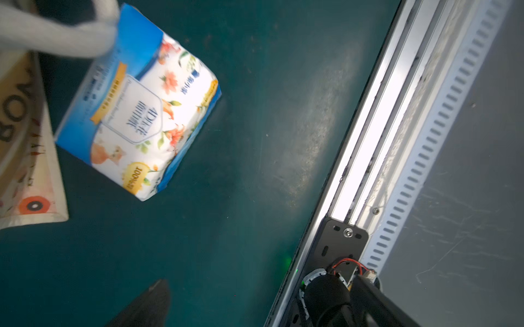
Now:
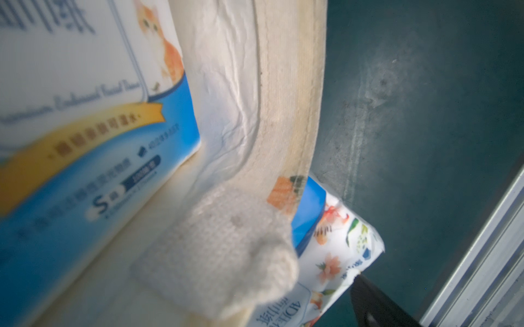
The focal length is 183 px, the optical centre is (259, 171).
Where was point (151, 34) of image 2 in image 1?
out of view
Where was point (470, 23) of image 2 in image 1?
out of view
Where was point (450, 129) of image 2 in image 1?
[323, 55]
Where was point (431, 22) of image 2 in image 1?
out of view
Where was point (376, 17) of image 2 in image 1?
out of view
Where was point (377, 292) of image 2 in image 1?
on the gripper
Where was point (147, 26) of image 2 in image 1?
out of view
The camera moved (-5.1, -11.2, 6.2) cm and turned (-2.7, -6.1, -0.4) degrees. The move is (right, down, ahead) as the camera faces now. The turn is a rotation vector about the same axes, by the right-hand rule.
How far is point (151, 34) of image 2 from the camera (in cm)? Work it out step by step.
Same point in image 1: out of view, so can't triangulate
Estimated depth ≈ 7.3 cm
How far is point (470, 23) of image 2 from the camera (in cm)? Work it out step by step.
Same point in image 1: out of view, so can't triangulate
Estimated depth ≈ 13.2 cm
